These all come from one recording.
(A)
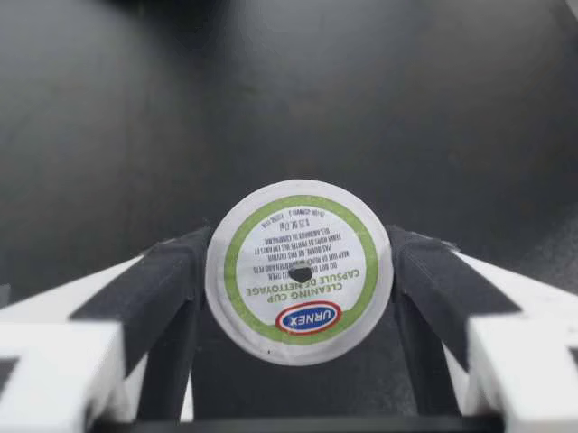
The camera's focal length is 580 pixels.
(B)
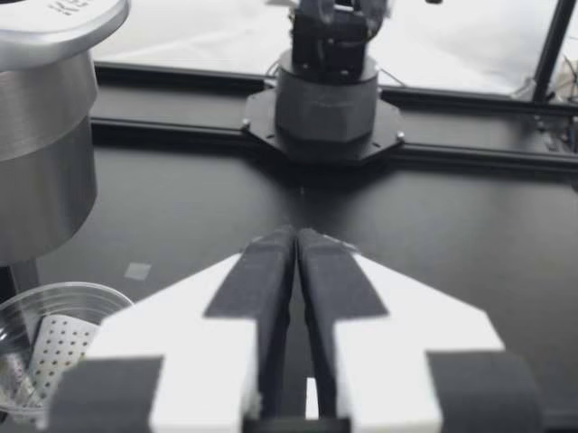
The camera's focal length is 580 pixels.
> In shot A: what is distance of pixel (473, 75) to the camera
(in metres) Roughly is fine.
0.40
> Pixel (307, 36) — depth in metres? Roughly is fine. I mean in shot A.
0.42
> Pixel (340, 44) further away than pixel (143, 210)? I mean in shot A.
yes
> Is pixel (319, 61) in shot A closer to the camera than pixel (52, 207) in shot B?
no
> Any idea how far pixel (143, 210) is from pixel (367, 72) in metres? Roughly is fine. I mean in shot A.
0.18
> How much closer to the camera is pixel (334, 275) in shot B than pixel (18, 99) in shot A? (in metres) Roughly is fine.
0.31
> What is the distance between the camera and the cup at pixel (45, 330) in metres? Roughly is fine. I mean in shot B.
0.41
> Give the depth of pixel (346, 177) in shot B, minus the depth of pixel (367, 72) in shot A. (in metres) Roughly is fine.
0.24
